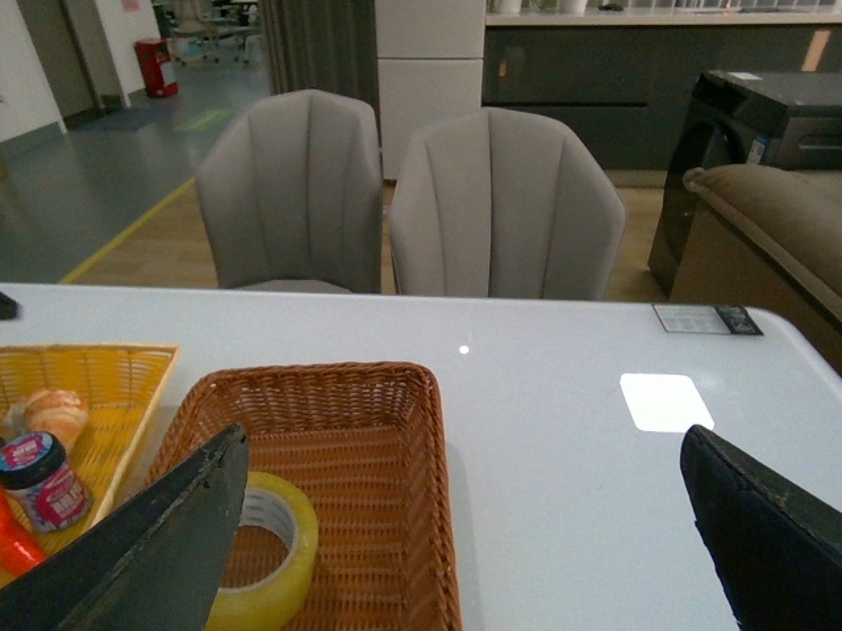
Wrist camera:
[request] Where is the tape seen at column 265, row 552 left-right relative to the gripper fingers, and how far? Answer in cm. Digits only. Count right as positive.
[reply] -13.8
[request] Robot self-check: advance 12 cm in gripper direction; still short of the tape seen at column 265, row 552? (Y/N)
[reply] Y
